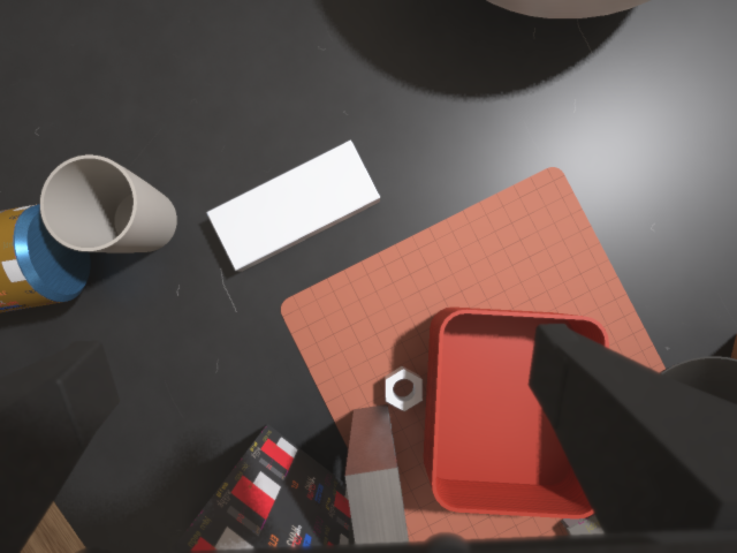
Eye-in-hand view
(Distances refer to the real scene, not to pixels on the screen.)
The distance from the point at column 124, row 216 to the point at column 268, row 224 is 0.113 m.
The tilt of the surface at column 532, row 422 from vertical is 90°.
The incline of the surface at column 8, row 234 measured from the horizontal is 17°.
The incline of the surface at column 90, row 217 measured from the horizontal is 85°.
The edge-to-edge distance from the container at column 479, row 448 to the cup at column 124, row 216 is 0.199 m.
